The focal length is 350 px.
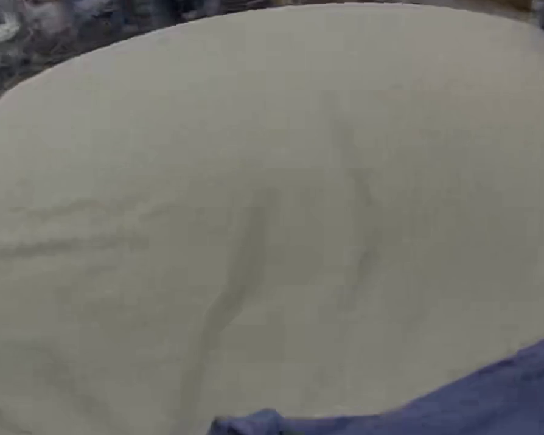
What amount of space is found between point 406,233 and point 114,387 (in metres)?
0.308

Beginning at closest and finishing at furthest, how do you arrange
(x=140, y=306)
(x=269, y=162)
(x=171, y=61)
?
(x=140, y=306), (x=269, y=162), (x=171, y=61)

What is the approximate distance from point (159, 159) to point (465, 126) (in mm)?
438

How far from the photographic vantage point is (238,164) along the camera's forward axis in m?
0.431

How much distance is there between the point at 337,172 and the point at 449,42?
0.607 metres

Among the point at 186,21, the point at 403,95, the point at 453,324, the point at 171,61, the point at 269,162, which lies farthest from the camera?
the point at 186,21

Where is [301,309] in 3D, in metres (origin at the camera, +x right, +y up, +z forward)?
(0.025, -0.077, 0.285)

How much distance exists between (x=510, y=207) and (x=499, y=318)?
0.151 m

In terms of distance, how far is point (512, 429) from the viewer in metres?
0.149

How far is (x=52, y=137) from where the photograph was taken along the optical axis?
0.602 meters

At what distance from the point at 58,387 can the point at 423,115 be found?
56.7cm

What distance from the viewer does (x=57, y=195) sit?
453mm

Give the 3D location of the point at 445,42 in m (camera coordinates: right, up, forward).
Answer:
(0.407, 0.440, 0.715)

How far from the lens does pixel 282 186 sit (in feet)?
1.288

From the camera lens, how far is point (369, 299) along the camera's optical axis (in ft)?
0.934

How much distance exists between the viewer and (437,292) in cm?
28.1

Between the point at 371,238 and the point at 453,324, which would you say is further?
the point at 371,238

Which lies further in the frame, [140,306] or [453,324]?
[140,306]

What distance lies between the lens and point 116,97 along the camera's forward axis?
0.669 m

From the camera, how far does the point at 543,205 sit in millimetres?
341

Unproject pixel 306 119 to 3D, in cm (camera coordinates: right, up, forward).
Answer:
(4.9, 14.1, 48.7)

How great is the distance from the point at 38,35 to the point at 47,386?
12.752 ft
